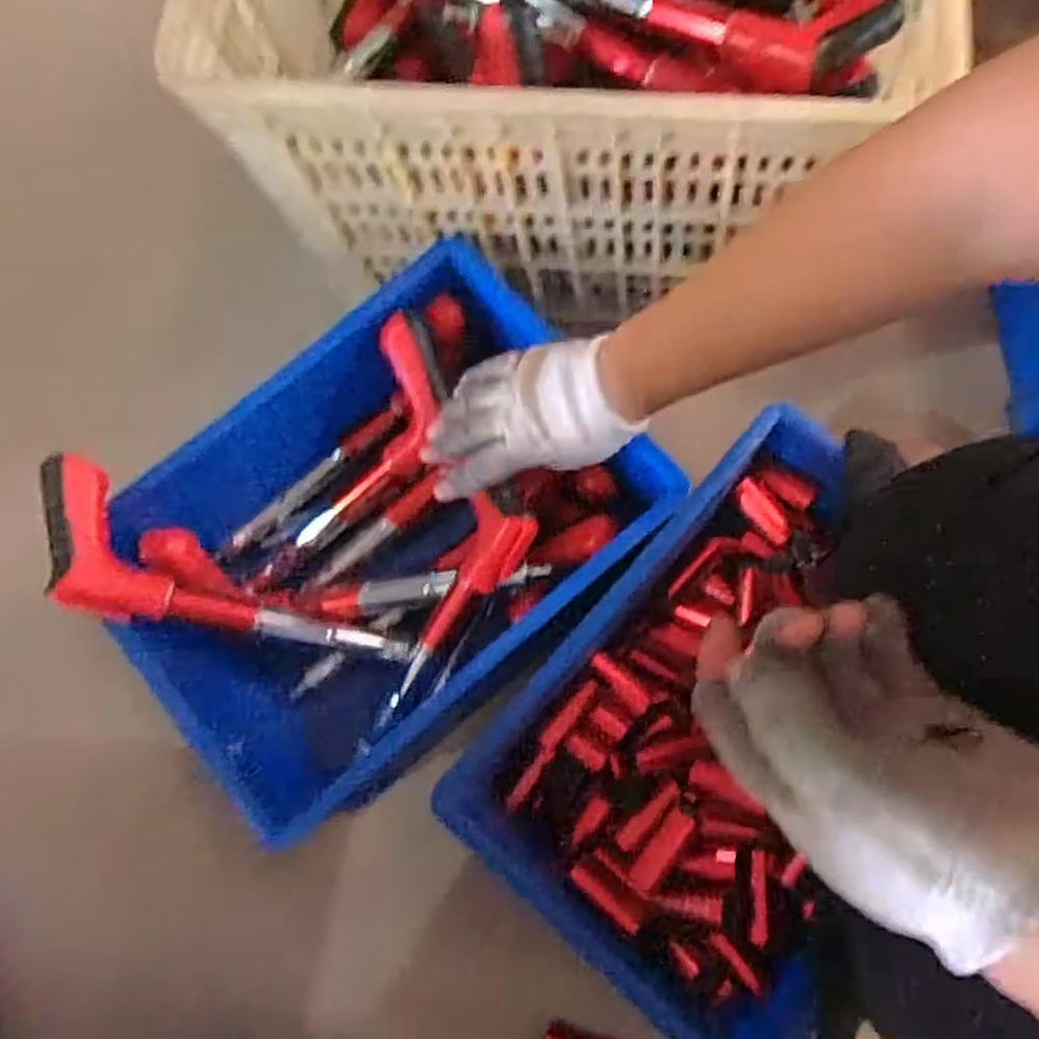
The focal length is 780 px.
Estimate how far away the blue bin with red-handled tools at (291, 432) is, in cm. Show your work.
Edges: (217, 780), (650, 439)
Actual size across the view ~ 46.0 cm
Apparent size = sqrt((650 - 217)**2 + (780 - 439)**2) = 551 px
Distance = focal length * actual size / apparent size = 780 * 46.0 / 551 = 65.1 cm
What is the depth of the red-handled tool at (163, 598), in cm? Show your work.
Edges: (49, 456), (407, 660)
Actual size across the view ~ 32.8 cm
Apparent size = sqrt((407 - 49)**2 + (660 - 456)**2) = 412 px
Distance = focal length * actual size / apparent size = 780 * 32.8 / 412 = 62.1 cm
